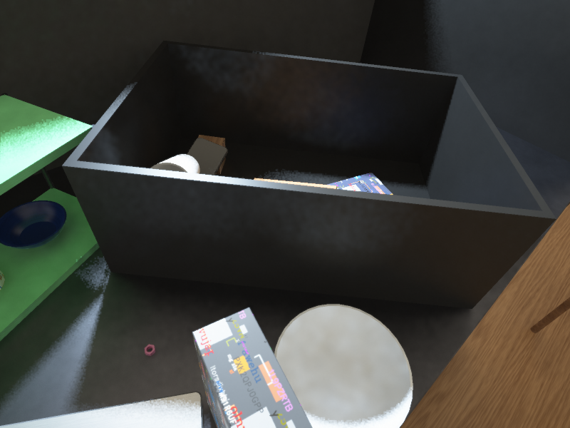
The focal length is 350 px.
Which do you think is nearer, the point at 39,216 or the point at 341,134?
the point at 39,216

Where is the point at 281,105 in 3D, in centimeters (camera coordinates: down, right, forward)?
(-23.6, -0.7, 77.0)

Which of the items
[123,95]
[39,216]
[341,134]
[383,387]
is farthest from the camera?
[341,134]

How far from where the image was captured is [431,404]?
4.154ft

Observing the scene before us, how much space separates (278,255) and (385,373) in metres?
0.219

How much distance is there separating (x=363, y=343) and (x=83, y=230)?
0.504 metres

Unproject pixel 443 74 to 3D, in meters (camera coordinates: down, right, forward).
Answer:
(-0.278, 0.316, 0.703)

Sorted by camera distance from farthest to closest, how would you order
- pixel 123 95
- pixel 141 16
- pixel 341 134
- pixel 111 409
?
pixel 341 134 → pixel 141 16 → pixel 123 95 → pixel 111 409

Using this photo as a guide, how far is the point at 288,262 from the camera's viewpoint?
1.729 ft

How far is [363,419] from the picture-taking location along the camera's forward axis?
44.9 centimetres

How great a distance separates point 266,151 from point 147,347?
50.1 centimetres

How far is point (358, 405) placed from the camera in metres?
0.465

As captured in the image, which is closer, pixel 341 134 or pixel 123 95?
pixel 123 95

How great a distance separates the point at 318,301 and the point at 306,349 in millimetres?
87

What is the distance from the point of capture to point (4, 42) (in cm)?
56.5

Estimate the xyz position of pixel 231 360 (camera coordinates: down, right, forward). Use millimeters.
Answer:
(123, -45, 296)

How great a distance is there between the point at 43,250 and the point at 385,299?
1.863 ft

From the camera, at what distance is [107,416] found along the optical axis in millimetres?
425

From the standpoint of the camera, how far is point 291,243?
0.496 m

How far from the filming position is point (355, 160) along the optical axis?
84.4 cm

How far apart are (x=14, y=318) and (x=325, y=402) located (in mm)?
447

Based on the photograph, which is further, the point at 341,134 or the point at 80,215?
the point at 341,134

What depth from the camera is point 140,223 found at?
19.10 inches
